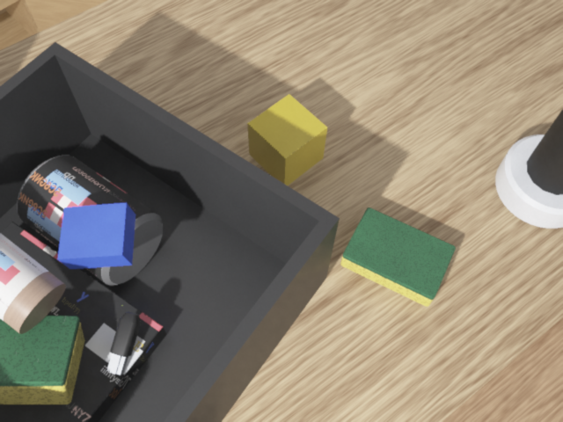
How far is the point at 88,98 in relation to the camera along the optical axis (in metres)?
0.540

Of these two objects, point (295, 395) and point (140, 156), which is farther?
point (140, 156)

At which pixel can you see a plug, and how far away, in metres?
[123,342], 0.465 metres

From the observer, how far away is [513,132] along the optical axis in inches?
24.67

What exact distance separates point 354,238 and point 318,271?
2.70 inches

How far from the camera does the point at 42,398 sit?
43.6 centimetres

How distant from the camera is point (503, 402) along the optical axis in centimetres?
115.4

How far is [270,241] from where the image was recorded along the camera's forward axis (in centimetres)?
52.9

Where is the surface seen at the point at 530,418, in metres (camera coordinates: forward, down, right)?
(1.139, 0.405, 0.484)

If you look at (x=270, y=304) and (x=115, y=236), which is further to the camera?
(x=115, y=236)

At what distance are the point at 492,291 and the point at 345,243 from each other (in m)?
0.141

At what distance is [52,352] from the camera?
437 millimetres

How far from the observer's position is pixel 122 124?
0.537 metres

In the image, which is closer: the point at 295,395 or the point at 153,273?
the point at 295,395

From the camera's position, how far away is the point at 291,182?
59.1cm

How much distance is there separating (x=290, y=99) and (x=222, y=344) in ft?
0.794

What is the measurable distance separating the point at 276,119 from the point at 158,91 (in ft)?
0.527

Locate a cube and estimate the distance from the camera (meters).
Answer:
(287, 140), 0.551 meters

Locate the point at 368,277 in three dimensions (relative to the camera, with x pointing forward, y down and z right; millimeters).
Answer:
(540, 61, 80)
